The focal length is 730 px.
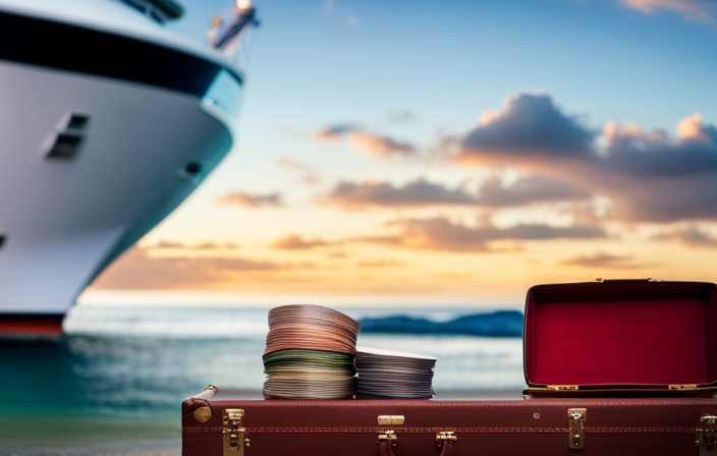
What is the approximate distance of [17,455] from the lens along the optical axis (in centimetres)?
807

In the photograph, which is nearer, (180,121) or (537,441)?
(537,441)

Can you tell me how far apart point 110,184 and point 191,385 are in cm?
824

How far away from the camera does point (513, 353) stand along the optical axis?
23.5 metres

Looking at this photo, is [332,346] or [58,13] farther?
[58,13]

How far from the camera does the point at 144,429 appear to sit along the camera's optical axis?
12734 mm

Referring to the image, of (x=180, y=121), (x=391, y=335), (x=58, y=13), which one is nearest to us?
(x=58, y=13)

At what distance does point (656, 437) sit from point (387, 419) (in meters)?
0.83

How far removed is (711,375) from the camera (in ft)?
8.02

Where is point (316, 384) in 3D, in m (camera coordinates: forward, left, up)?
(2.28, 0.13, -0.49)

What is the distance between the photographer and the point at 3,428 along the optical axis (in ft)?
40.8

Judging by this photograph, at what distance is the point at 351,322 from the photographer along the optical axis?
2.34 m

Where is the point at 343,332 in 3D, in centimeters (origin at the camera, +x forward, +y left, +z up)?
(230, 5, -33)

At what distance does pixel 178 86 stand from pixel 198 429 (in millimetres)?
12349

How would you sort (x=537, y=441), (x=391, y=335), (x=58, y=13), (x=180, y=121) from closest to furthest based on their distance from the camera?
(x=537, y=441) < (x=58, y=13) < (x=180, y=121) < (x=391, y=335)

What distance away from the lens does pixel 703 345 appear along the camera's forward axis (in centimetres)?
248

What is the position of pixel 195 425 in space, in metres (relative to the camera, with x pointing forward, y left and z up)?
(2.21, 0.50, -0.60)

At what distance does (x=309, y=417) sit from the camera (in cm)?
222

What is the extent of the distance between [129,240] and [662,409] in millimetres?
15094

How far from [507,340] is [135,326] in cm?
2399

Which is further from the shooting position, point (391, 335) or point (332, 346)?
point (391, 335)

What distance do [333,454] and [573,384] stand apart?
0.89 m

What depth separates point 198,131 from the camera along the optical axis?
47.4 feet
